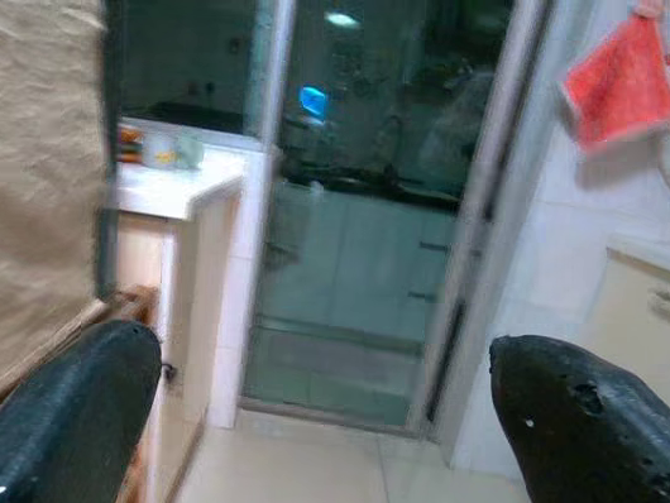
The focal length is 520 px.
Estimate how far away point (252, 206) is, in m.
1.238
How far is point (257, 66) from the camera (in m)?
1.225
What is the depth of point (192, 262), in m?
0.952
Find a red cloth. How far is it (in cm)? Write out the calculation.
Position in the image: (620, 82)
Opposite edges: (606, 41), (632, 137)
Span in pixels = sqrt((632 - 606)^2 + (137 - 41)^2) = 99 px
Physical span: about 20.8 cm
Distance = focal length * physical span / span in pixels = 520 * 20.8 / 99 = 109.3 cm
